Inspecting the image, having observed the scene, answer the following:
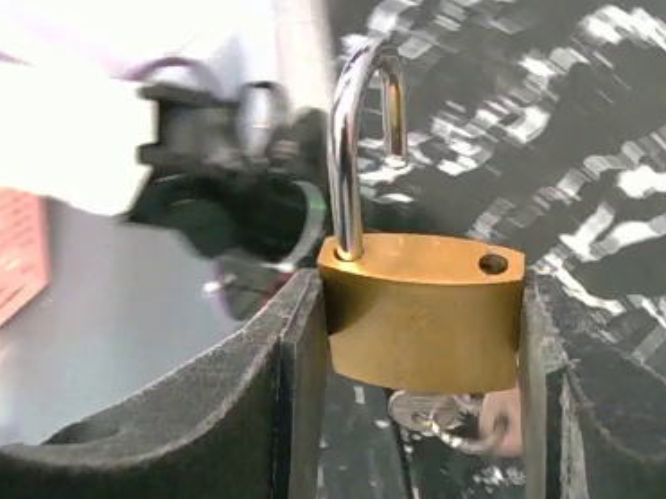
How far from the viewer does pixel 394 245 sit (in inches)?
5.75

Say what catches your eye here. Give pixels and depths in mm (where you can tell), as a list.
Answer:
- key (453, 417)
- brass padlock (422, 309): 139 mm

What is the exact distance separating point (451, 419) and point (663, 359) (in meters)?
0.129

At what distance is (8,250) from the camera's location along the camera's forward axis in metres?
0.835

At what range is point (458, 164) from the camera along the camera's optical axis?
19.49 inches

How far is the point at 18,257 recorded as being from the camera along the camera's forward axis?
83.8 centimetres

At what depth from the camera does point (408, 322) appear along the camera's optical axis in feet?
0.466

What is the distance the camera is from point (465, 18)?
0.531 m

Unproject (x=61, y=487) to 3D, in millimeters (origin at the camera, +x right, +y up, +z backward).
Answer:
(-15, -14, -49)

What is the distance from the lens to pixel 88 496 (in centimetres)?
5.1

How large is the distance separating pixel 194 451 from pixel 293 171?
490mm

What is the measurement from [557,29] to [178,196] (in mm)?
252

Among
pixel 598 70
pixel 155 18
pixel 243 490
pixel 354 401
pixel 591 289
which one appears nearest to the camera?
pixel 243 490

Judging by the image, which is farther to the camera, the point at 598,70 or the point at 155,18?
the point at 155,18

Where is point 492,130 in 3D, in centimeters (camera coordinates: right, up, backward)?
(10.1, 7.5, -48.1)

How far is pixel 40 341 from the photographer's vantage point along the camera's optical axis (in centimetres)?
83.0

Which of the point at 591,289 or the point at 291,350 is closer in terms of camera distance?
the point at 291,350

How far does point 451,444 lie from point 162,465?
0.392 m
